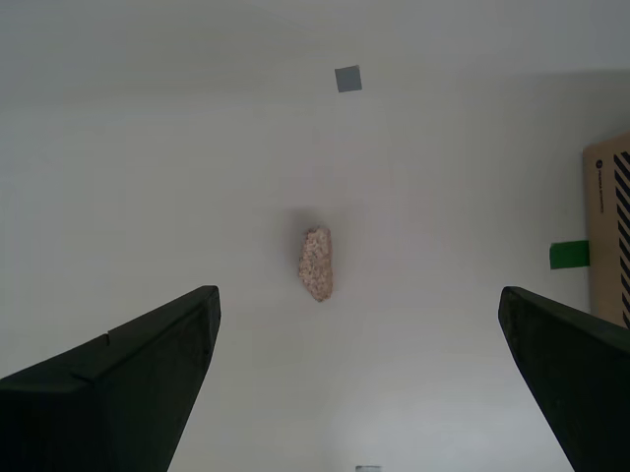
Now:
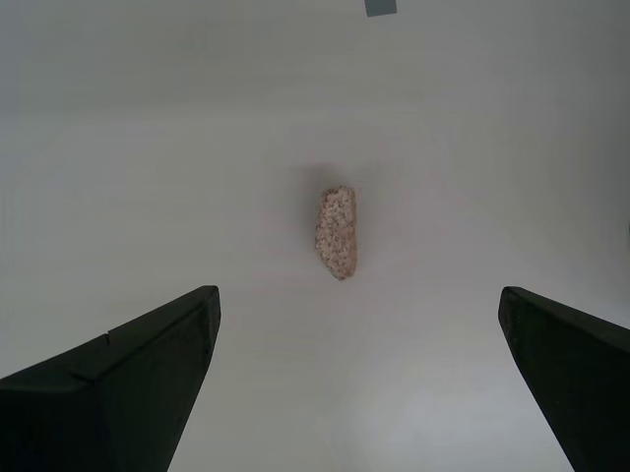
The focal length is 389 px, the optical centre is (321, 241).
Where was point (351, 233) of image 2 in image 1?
[328, 263]
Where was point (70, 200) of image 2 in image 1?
[91, 237]
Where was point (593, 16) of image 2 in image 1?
[511, 93]
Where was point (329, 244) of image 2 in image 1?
[309, 272]
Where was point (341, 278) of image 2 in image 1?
[319, 300]
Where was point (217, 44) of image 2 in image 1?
[217, 111]
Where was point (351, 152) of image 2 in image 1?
[327, 198]
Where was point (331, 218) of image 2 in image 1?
[311, 252]
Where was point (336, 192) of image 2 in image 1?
[314, 231]
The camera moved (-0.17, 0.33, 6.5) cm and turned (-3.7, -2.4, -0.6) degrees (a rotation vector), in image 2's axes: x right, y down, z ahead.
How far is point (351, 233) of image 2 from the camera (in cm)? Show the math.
Match in image 1: (328, 263)
Lens distortion: small
With the camera's turn undone = (328, 263) rotated by (3.7, 2.4, 0.6) degrees = (344, 238)
Parallax in x = 344 - 351 = -7 px, too small to triangulate
Depth ~ 27.3 cm
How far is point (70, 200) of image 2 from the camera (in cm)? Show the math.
Match in image 1: (91, 237)
Lens distortion: small
With the camera's turn undone = (91, 237) rotated by (3.7, 2.4, 0.6) degrees = (112, 210)
Parallax in x = 112 - 70 = 42 px
Pixels from centre = 112 - 321 = -209 px
Depth = (focal length * move right - pixels from centre * move ahead) / parallax = (389 * (-0.17) - (-209) * 6.5) / 42 = (-66.13 - (-1358.5)) / 42 = 1292.37 / 42 = 30.8 cm
